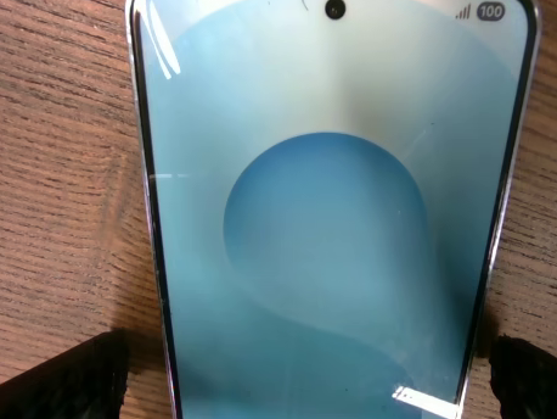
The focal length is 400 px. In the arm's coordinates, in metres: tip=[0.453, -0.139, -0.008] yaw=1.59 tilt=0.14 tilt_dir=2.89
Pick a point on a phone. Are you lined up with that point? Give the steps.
Phone: pixel (331, 106)
Where the gripper would land: (313, 356)
Offset right in the image ≈ 0.003 m
Offset up in the image ≈ 0.059 m
Image right, in the arm's axes = (cos(yaw), sin(yaw)) = (cos(1.59), sin(1.59)) = (-0.019, 1.000)
Image up, in the arm's axes = (-sin(yaw), cos(yaw)) = (-1.000, -0.019)
Move = offset right × image right + offset up × image up = 0.003 × (-0.019, 1.000) + 0.059 × (-1.000, -0.019) = (-0.059, 0.002) m
Target = tip + move = (0.453, -0.139) + (-0.059, 0.002) = (0.394, -0.137) m
Length of the move = √((-0.059)² + 0.002²) = 0.059 m
Lined up (within 0.02 m)? 0.059 ≥ 0.02, so no
